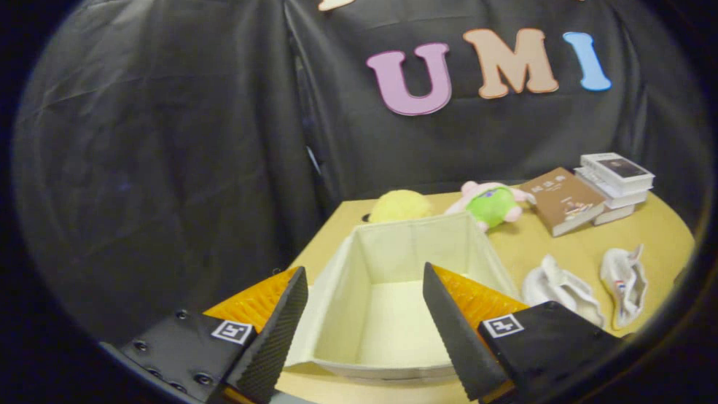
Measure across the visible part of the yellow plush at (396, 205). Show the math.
Actual span ≈ 14.2 cm
Edge pixels: (373, 208), (430, 202)
Span in the image = √((430 − 373)² + (208 − 202)²) = 57 px
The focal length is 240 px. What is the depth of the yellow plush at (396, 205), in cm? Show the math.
Distance = focal length × actual span ÷ span in the image = 240 × 14.2 ÷ 57 = 59.8 cm
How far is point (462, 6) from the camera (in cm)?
64.7
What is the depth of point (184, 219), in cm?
48.5
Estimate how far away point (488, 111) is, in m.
0.798
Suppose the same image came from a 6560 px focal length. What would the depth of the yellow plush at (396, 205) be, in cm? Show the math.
Distance = focal length × actual span ÷ span in the image = 6560 × 14.2 ÷ 57 = 1634.2 cm
